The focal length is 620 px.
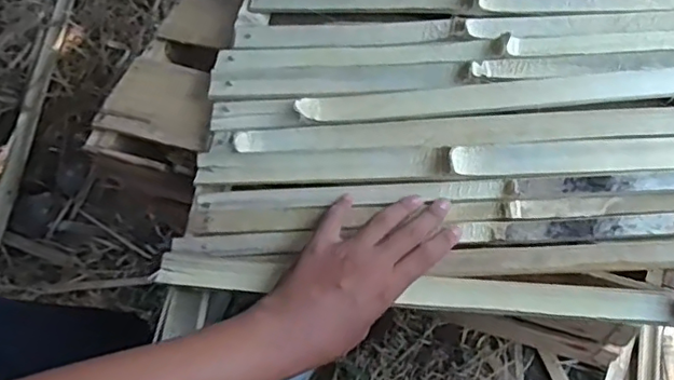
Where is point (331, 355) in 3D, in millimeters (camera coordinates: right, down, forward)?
(1, 124, 493)

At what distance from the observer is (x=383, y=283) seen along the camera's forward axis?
0.508 meters

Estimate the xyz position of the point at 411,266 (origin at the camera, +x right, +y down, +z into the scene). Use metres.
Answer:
(0.065, 0.062, 0.517)

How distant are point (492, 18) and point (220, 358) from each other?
0.401 m

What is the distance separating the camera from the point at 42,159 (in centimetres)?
105.3

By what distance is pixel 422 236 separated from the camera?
0.529 meters

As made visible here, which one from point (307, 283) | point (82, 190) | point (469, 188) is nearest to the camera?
point (307, 283)

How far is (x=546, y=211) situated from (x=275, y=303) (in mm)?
242

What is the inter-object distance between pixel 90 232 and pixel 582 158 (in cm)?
74.6

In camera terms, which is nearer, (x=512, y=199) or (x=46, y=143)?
(x=512, y=199)

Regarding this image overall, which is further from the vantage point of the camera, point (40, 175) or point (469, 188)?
point (40, 175)

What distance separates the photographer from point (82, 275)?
95.8cm

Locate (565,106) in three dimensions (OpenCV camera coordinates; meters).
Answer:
(0.220, -0.079, 0.561)

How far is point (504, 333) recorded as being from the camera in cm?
82.8

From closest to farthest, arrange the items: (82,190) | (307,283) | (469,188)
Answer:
1. (307,283)
2. (469,188)
3. (82,190)

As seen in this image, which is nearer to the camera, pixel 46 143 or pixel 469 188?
pixel 469 188

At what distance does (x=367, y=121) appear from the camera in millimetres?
609

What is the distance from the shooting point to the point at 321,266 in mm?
508

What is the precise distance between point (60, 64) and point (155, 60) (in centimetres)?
45.0

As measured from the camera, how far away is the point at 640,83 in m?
0.552

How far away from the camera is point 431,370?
841 mm

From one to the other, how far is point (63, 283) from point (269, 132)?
473 mm
